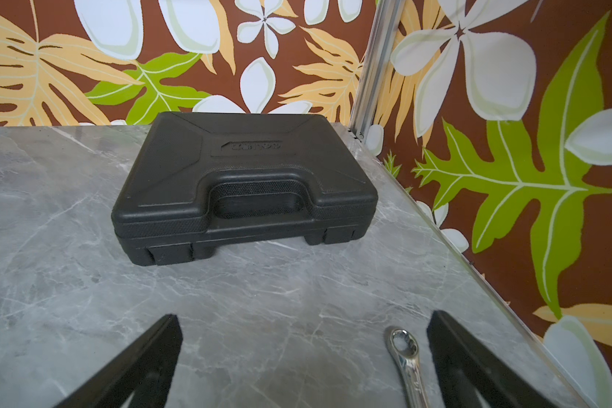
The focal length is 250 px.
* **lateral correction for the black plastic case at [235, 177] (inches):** 2.4 to the left
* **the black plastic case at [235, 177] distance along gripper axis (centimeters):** 15.2
